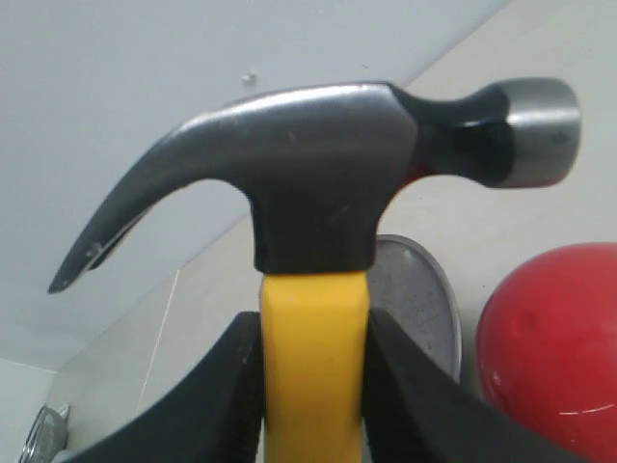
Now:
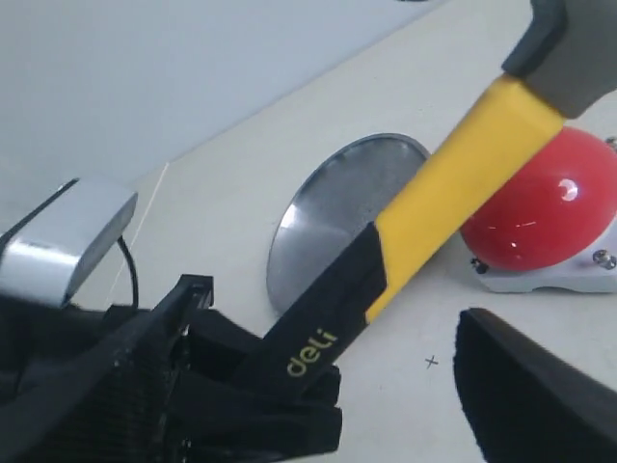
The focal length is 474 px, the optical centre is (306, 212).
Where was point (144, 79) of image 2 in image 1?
hidden
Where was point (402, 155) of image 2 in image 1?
[405, 262]
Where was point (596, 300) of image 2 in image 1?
out of view
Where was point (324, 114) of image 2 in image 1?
hidden
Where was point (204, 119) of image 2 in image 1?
[202, 225]
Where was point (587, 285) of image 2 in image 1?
out of view
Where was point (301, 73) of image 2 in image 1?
hidden
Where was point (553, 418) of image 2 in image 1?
on the gripper
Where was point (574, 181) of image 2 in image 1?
out of view
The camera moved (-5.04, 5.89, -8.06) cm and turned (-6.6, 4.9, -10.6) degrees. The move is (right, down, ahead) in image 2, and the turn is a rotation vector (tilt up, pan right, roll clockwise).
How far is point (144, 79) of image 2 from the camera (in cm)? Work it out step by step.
Match in image 1: hidden, so can't triangulate
Depth ≈ 78.0 cm
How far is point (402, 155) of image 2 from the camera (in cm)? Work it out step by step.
Match in image 1: (405, 262)
Lens distortion: small
Corrected for the turn = (405, 262) rotated by (6.6, -4.9, 10.6) degrees = (357, 220)
Disparity in y = 220 - 155 = 65 px
Pixels from centre = 220 - 212 = 8 px
Depth = (focal length · move down - pixels from centre · move ahead) / disparity = (474 · 5.89 - 8 · (-8.06)) / 65 = (2791.86 - (-64.48)) / 65 = 2856.34 / 65 = 43.9 cm
